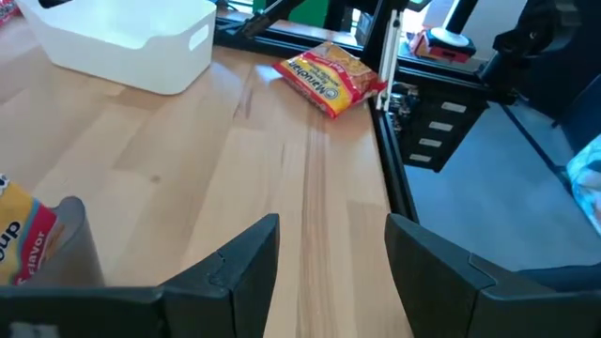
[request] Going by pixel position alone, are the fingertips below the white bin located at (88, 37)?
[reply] Yep
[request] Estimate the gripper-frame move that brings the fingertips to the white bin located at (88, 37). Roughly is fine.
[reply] 26 centimetres to the left, then 8 centimetres up, then 29 centimetres forward
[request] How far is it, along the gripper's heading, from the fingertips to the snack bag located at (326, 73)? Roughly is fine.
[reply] 37 centimetres
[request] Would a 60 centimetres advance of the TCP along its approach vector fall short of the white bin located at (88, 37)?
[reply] Nope
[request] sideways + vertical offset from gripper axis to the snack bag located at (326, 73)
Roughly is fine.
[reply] 2 centimetres to the right, then 4 centimetres up
